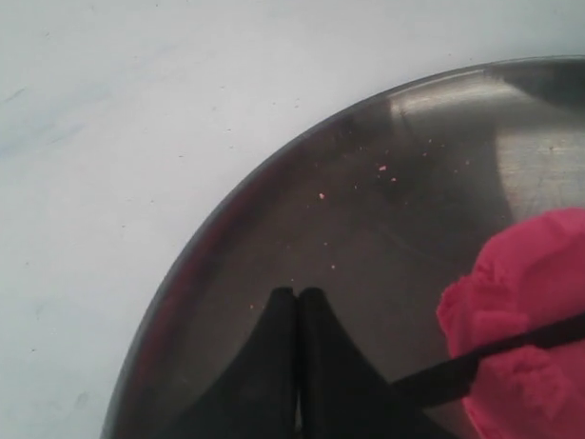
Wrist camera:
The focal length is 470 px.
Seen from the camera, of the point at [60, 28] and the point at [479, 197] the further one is the point at [60, 28].
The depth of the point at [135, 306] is 0.165 meters.
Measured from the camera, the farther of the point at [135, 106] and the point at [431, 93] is the point at [135, 106].
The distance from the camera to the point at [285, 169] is 0.177 meters.
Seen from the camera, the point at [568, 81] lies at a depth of 0.175 meters.
